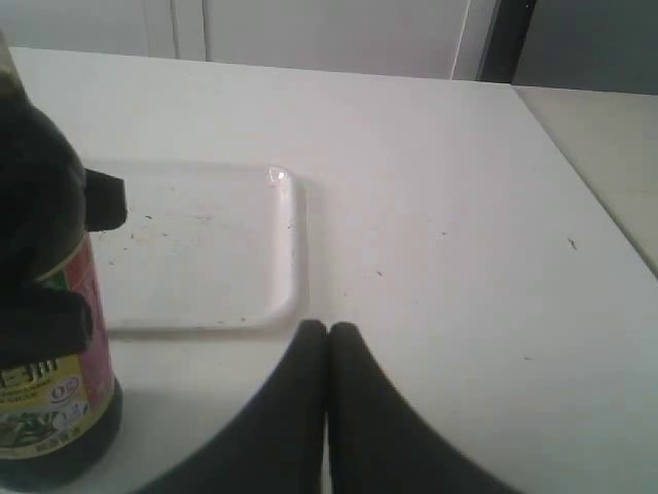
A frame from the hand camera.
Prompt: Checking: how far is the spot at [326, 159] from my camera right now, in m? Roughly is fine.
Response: About 0.50 m

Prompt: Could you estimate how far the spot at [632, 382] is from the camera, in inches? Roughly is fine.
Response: About 12 in

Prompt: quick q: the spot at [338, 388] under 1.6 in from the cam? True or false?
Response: False

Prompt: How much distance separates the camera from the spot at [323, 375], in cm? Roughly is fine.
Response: About 9 cm

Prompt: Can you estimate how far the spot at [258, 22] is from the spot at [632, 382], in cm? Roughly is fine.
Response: About 100 cm

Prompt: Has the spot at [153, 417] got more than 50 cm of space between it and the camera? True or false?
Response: False

